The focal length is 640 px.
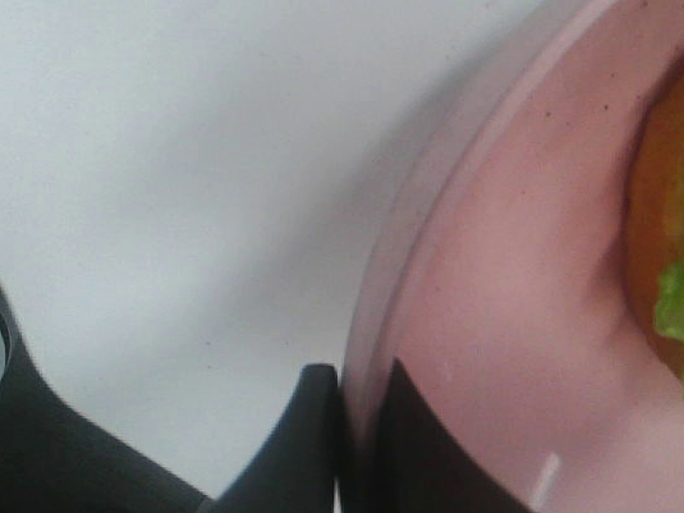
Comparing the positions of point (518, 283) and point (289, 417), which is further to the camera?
point (518, 283)

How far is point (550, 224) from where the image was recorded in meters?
0.136

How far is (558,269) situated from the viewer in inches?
5.55

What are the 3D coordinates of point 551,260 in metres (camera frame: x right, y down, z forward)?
(0.046, 0.001, 0.139)

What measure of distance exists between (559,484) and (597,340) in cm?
3.5

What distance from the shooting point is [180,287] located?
0.676 ft

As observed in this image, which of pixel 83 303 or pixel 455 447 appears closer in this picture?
pixel 455 447

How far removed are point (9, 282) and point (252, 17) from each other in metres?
0.107

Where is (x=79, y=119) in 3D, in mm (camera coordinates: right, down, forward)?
(-76, -39, 185)

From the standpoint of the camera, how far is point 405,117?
0.215m

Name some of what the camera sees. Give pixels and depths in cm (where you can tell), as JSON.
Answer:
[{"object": "burger", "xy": [680, 188]}, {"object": "pink plate", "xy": [508, 316], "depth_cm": 13.8}]

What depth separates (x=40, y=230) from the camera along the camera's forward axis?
0.619 ft

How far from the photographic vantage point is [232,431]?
0.225 m

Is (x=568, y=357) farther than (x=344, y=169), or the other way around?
(x=344, y=169)

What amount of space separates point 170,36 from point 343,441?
0.136m

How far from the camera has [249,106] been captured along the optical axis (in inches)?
7.83

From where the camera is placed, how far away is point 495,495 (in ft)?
0.246

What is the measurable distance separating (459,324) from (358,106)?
0.102 meters
